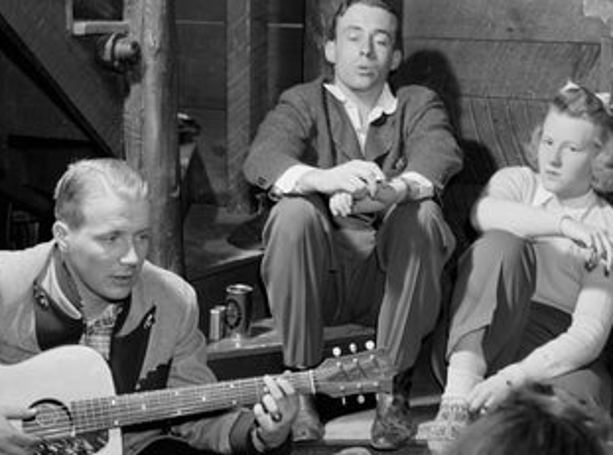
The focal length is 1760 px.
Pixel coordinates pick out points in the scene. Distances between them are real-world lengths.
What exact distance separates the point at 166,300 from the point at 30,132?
1654 mm

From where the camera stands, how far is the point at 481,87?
16.3 feet

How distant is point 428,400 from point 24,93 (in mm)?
1506

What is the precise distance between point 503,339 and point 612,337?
1.66ft

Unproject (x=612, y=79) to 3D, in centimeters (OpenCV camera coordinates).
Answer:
(75, -36, 432)

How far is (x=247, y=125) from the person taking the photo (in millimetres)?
5499

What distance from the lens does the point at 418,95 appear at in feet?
15.1

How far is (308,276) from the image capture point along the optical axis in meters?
4.08

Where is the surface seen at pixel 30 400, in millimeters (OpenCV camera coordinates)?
(-531, 334, 3397)

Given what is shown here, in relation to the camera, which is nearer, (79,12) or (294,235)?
(294,235)

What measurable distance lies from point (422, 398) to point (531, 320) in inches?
16.3

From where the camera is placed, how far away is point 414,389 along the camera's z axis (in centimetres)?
453

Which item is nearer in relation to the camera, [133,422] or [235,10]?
[133,422]

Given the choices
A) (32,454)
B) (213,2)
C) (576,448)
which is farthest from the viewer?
(213,2)

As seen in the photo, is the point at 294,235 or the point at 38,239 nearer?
the point at 294,235

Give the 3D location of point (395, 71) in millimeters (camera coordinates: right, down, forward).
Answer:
(255, -447, 5060)

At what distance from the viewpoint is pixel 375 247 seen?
4.23 meters

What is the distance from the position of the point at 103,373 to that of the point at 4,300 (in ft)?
0.78

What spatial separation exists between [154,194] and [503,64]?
109 centimetres

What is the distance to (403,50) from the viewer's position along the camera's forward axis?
16.7 feet

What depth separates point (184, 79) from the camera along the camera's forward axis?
19.2 ft

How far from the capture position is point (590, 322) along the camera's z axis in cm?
408

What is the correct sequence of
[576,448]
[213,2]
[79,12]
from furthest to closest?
[213,2], [79,12], [576,448]
